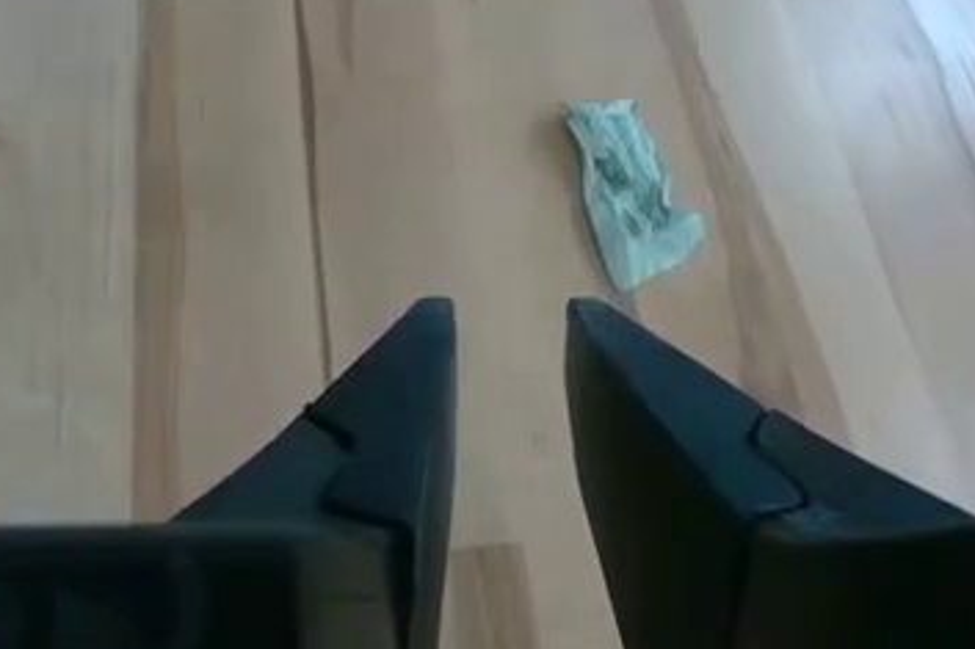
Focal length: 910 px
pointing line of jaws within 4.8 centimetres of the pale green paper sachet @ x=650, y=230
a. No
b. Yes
a.

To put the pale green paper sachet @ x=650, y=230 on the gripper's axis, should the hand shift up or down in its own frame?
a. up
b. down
b.

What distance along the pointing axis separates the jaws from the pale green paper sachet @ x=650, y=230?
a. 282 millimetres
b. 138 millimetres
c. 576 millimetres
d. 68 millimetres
b.

